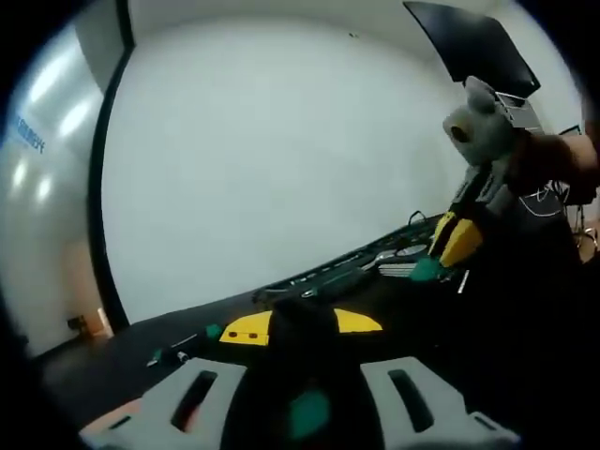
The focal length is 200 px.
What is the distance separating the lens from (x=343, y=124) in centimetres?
81.6

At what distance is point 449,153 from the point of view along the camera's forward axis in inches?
43.94

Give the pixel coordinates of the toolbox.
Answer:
(337, 264)

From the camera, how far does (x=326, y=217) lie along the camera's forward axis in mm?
713

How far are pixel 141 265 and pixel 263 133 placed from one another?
2.110ft

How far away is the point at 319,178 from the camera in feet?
2.386

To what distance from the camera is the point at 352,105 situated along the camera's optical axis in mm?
860

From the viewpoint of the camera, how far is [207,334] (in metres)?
0.243

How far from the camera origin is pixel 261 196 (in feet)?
2.119

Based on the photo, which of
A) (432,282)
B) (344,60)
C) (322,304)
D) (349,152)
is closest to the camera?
(432,282)

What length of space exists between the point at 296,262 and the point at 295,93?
0.736m

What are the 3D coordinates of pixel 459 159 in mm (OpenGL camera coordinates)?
(1263, 523, -1171)

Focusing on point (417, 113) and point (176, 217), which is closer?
point (176, 217)

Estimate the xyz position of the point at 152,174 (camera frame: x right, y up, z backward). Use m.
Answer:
(-0.525, 0.172, -0.525)

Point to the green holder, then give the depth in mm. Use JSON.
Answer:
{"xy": [427, 270], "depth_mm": 168}

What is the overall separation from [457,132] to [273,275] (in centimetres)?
60.0

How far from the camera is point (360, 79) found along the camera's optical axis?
0.936 metres

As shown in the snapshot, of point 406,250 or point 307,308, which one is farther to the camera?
point 406,250

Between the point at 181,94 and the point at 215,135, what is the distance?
30.7 centimetres
